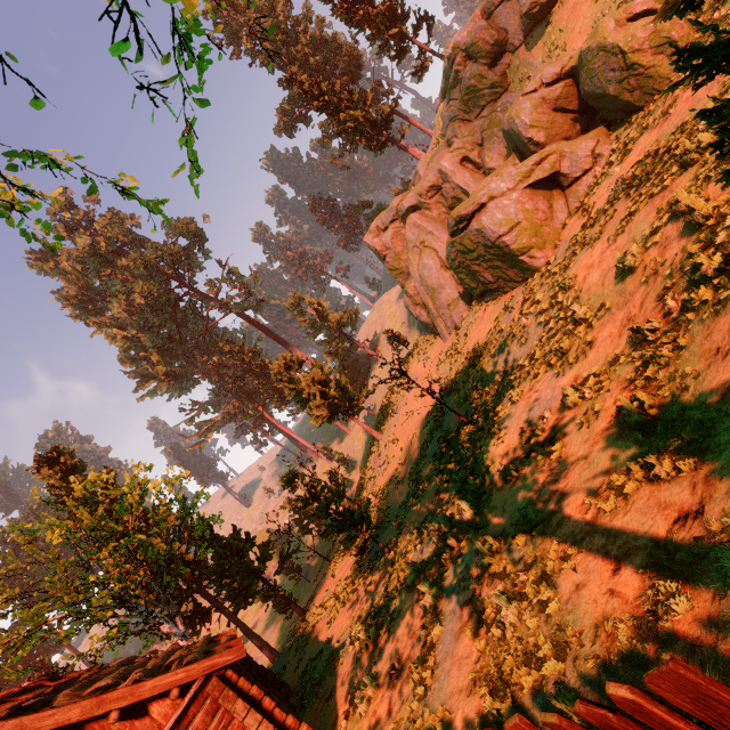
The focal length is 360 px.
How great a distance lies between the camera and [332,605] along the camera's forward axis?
18000mm

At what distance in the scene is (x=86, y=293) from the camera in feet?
218

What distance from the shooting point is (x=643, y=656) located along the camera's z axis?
163 inches

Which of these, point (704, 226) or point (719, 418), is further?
point (704, 226)

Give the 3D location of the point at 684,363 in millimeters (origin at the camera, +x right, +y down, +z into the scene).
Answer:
(5811, -31, 6629)

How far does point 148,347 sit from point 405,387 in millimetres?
55019

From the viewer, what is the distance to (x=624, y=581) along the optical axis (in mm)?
5027

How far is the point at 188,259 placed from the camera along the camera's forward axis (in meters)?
60.3

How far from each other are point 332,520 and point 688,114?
18791 mm

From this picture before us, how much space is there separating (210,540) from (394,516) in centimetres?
1175

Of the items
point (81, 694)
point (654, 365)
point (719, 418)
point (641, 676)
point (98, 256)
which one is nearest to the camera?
point (641, 676)

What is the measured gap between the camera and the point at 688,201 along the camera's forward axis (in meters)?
7.81

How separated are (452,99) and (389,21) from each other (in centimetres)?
1227

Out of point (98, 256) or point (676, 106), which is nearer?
point (676, 106)

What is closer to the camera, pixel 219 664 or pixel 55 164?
pixel 55 164

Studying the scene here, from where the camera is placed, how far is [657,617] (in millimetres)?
4344

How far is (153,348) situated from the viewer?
60.2 metres

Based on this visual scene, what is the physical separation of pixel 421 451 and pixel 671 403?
14.6 m

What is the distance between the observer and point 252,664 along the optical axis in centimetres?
1495

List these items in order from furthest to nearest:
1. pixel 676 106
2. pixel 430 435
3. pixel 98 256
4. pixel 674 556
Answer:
1. pixel 98 256
2. pixel 430 435
3. pixel 676 106
4. pixel 674 556

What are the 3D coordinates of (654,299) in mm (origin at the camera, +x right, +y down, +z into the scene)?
(6839, -1551, 8633)

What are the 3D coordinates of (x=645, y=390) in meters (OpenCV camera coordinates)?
(5.57, 0.51, 7.26)

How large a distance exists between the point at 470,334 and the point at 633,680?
19.7 meters
